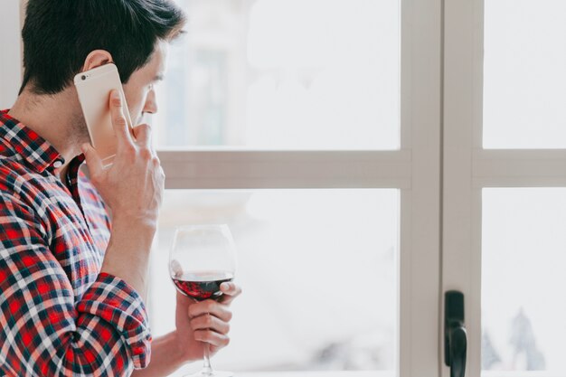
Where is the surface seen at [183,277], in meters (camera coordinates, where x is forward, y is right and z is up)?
(1.22, -0.18, -0.16)

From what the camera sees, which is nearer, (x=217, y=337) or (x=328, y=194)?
(x=217, y=337)

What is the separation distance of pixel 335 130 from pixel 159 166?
463mm

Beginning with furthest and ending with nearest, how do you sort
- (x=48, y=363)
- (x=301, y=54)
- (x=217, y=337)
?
(x=301, y=54), (x=217, y=337), (x=48, y=363)

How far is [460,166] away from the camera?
57.0 inches

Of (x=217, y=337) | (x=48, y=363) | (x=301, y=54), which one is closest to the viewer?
(x=48, y=363)

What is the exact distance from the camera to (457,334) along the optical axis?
4.63ft

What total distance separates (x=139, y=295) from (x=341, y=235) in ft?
1.96

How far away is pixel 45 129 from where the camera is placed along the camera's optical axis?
117 centimetres

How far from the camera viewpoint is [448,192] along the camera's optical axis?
1.45m

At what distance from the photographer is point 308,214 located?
4.99ft

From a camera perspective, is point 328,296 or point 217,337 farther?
point 328,296

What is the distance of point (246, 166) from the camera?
57.0 inches

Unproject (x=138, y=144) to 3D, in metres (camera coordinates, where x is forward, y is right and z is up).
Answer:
(1.18, -0.25, 0.08)

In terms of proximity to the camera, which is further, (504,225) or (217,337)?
(504,225)

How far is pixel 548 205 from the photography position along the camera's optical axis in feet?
4.97

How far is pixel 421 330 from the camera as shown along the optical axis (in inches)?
57.9

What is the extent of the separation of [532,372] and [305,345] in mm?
534

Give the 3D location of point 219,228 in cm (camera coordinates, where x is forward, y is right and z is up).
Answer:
(125, -12, -7)

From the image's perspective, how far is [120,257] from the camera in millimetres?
1068

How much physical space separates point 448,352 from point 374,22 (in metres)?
0.74

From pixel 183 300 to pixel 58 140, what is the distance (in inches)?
16.2

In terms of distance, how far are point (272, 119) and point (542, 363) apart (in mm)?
847
